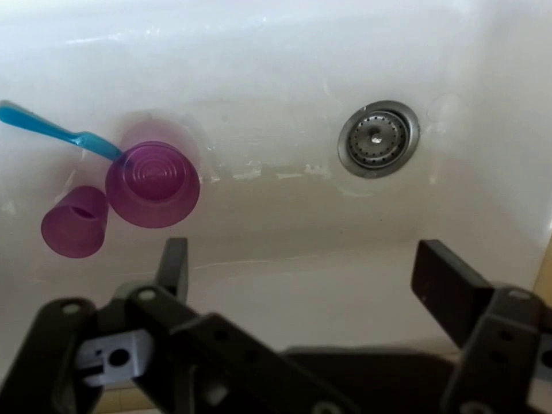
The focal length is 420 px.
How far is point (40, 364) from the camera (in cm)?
8.8
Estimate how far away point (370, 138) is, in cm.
57.8
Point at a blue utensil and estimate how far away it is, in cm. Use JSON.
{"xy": [18, 117], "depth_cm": 52.1}
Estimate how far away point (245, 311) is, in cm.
60.4
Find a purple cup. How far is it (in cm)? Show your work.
Pixel: (74, 223)
Edges: (44, 216), (106, 225)
Apparent size = √((106 − 44)² + (225 − 216)²) = 63 px
Real size ≈ 7.7 cm
Distance = focal length × real size / apparent size = 420 × 7.7 / 63 = 51.3 cm
